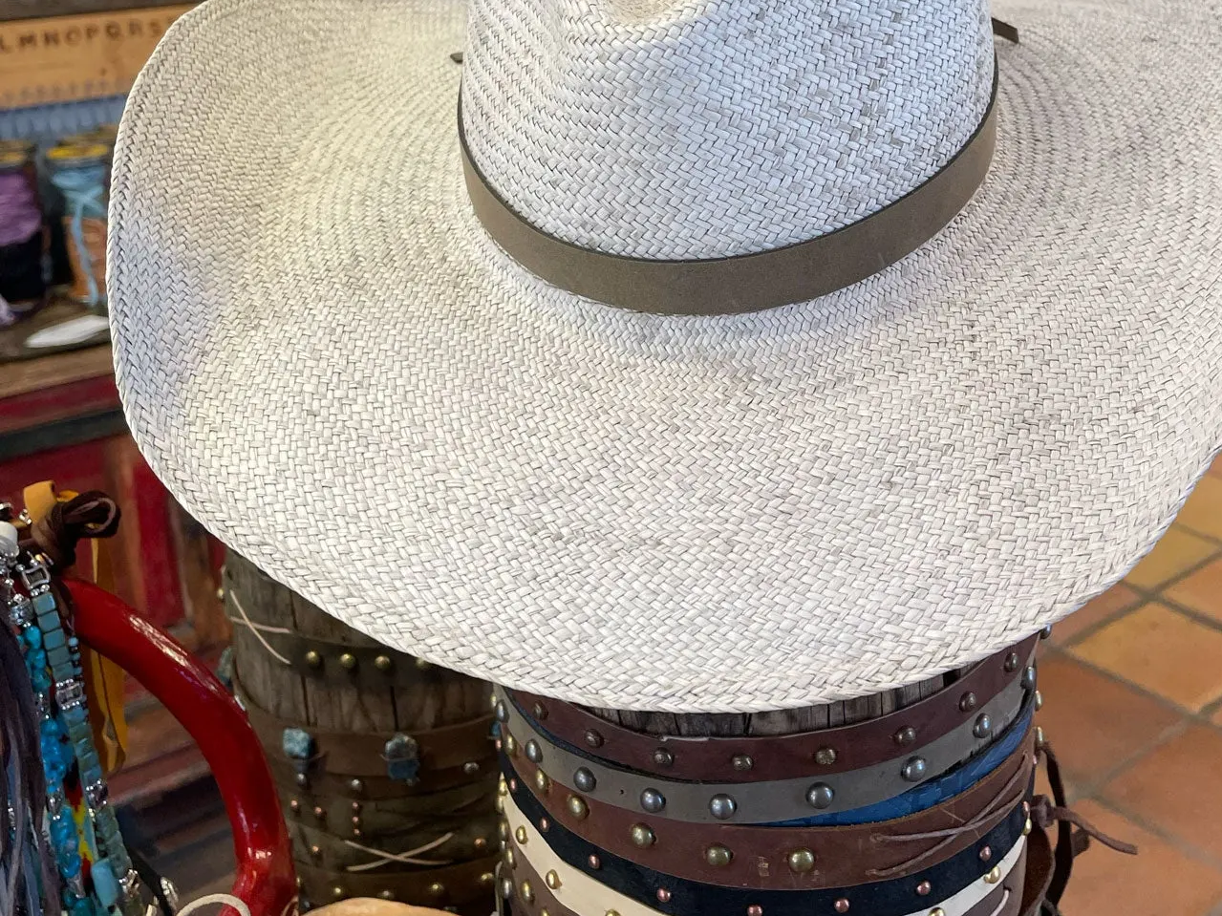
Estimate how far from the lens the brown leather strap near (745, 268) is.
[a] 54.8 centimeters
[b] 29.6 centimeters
[a]
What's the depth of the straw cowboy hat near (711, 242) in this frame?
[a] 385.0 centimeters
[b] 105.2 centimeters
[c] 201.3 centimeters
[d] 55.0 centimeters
[d]
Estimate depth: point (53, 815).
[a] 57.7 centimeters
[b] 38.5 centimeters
[a]
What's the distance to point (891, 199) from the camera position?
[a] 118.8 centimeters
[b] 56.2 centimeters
[b]
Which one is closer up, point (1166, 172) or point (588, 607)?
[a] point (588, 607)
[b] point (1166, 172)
[a]
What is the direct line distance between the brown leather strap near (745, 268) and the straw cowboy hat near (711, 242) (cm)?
1.3 centimeters
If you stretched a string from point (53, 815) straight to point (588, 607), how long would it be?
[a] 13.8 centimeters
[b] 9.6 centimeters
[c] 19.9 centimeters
[c]
